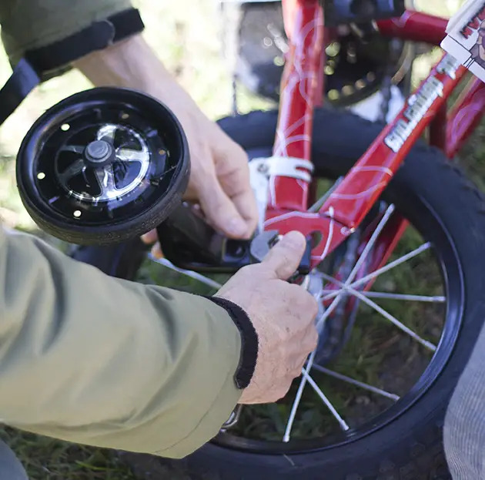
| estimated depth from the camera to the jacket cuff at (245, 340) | 0.677 m |
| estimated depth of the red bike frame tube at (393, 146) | 0.867 m |
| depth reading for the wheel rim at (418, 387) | 0.818 m |
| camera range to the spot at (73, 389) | 0.616 m |
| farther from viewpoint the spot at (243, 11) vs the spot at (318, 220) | the spot at (243, 11) |
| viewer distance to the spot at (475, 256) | 0.835 m |
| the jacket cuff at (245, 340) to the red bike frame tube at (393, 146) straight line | 0.276 m |
